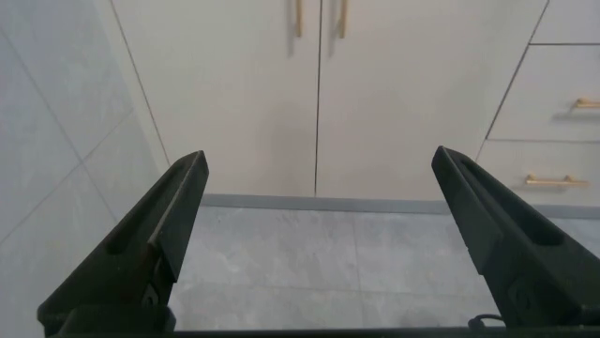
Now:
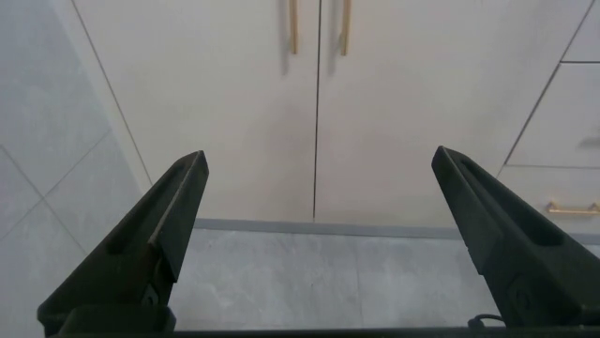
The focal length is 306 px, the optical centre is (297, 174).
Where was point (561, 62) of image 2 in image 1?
[529, 44]
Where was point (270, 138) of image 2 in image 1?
[277, 115]
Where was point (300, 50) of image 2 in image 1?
[304, 33]
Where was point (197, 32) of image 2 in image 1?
[215, 18]
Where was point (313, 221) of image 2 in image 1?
[315, 195]
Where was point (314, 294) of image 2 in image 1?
[316, 261]
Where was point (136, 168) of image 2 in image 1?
[155, 145]
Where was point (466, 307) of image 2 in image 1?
[454, 272]
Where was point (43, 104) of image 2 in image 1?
[82, 80]
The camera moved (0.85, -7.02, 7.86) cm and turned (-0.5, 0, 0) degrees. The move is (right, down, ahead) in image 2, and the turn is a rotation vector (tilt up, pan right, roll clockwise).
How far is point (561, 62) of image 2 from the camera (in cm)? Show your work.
Same point in image 1: (529, 44)
Lens distortion: too large to triangulate
Estimated depth ≈ 51.0 cm
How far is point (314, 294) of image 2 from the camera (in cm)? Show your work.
Same point in image 1: (316, 261)
Lens distortion: small
Without the rotation = (316, 261) rotated by (0.5, 0, 0) degrees = (316, 258)
Parallax in y = 258 - 294 = -36 px
Pixels from centre = 258 - 174 = 84 px
Depth = (focal length * move down - pixels from centre * move ahead) / parallax = (306 * (-7.02) - 84 * 7.86) / (-36) = (-2148.12 - 660.24) / (-36) = -2808.36 / (-36) = 78.0 cm
